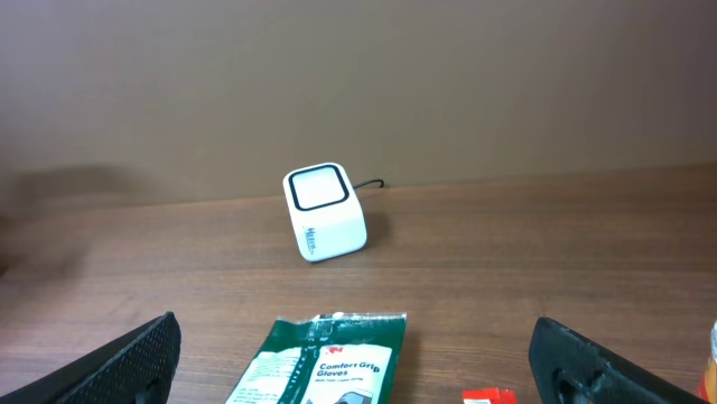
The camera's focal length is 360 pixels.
If the gripper moves 2.4 inches in the direction it points, is it still short of the pale green packet, or not?
A. Yes
B. No
A.
Please state the horizontal and vertical adjustment that aligns the gripper's axis with the pale green packet.
A. 1.0 inches left / 6.6 inches up
B. 1.0 inches right / 6.6 inches up
C. 1.0 inches right / 6.6 inches down
D. 1.0 inches left / 6.6 inches down
D.
